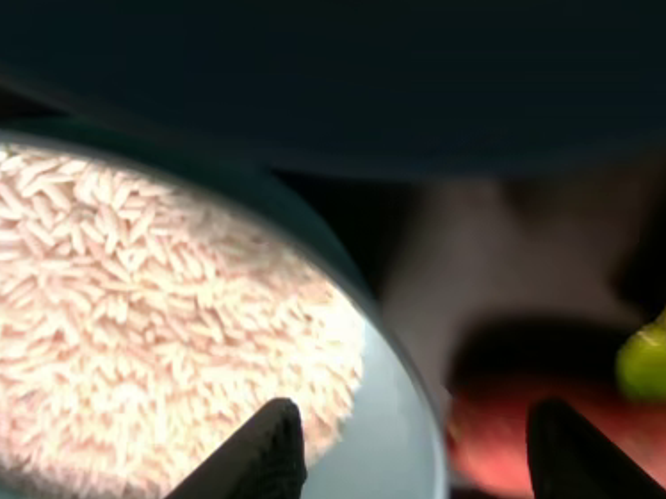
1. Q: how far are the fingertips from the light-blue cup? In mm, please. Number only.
47
